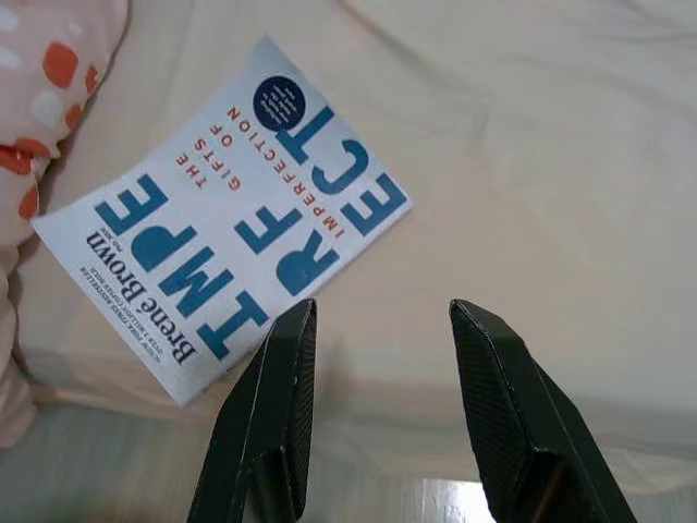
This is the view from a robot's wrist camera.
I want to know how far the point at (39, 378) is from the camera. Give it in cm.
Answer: Approx. 32.7 cm
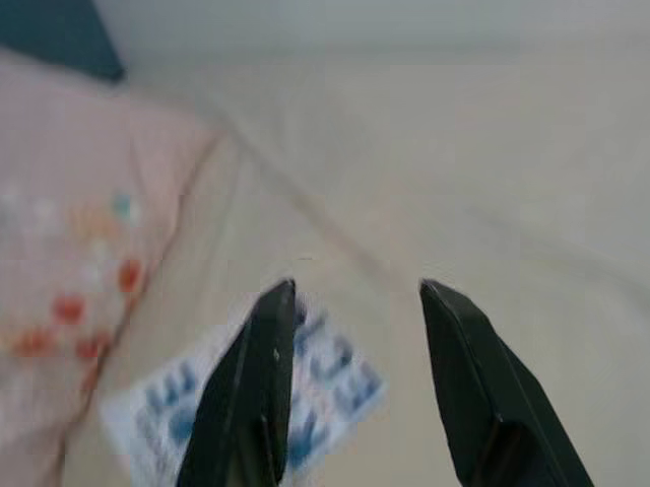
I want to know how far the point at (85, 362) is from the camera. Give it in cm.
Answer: Approx. 38.9 cm
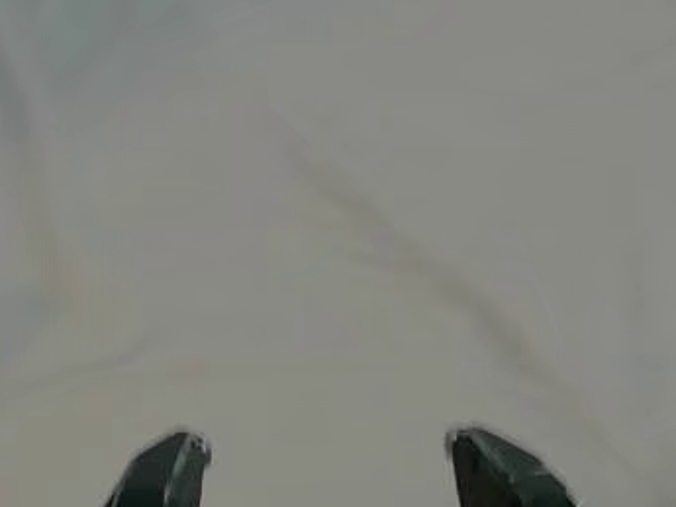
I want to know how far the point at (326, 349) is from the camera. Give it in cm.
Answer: Approx. 45.8 cm
